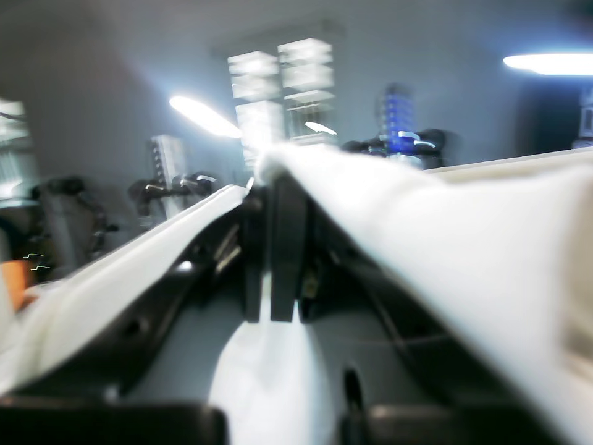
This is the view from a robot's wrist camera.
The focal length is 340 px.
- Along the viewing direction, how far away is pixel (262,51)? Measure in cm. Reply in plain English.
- Approximately 225 centimeters.
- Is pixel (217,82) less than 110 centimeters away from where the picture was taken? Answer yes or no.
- no
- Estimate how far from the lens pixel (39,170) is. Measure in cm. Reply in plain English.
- About 255 centimeters.
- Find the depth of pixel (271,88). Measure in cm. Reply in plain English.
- About 230 centimeters.
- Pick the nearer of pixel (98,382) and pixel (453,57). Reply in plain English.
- Pixel (98,382) is nearer the lens.
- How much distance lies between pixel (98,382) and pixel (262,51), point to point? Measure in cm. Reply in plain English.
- Estimated: 250 centimeters.
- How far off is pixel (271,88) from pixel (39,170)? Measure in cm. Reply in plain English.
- The distance is about 193 centimeters.
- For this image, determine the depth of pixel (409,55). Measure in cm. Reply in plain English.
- About 211 centimeters.
